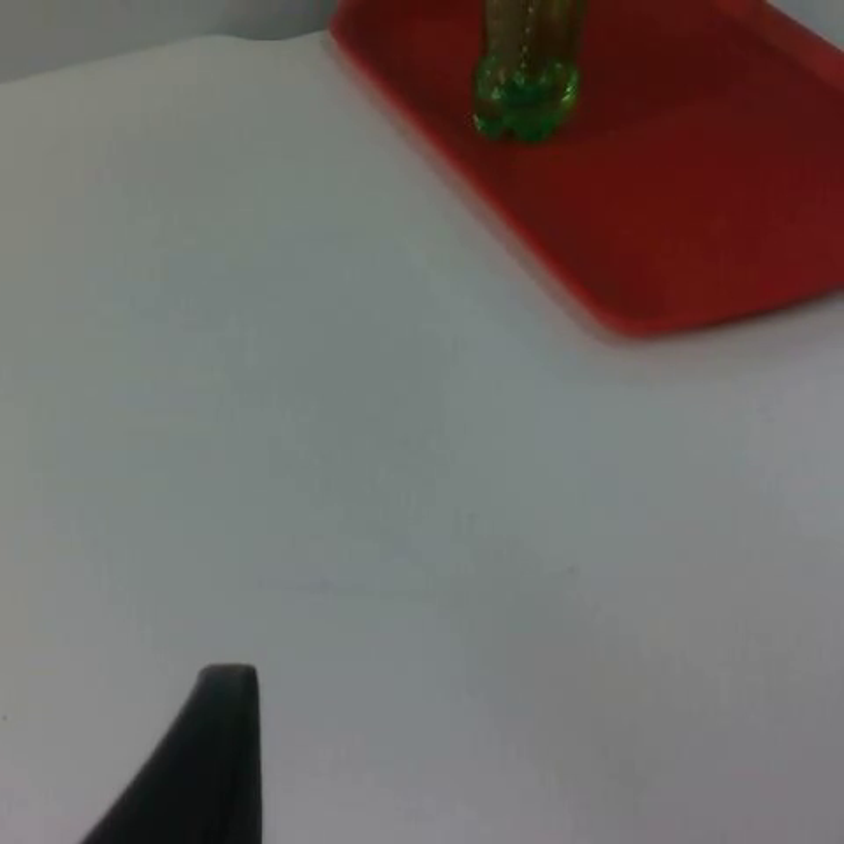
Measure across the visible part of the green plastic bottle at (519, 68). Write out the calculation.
Actual size ~ 5.7 cm
Endpoints: (477, 66), (577, 72)
Apparent size = sqrt((577 - 477)**2 + (72 - 66)**2) = 100 px
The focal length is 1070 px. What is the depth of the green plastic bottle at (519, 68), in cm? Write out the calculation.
Distance from the camera = focal length * actual size / apparent size = 1070 * 5.7 / 100 = 61.0 cm
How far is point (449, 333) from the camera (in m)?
0.549
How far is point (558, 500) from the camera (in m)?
0.479
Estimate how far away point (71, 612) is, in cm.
45.6
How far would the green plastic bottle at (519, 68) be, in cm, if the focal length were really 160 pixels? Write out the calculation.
Distance from the camera = focal length * actual size / apparent size = 160 * 5.7 / 100 = 9.1 cm
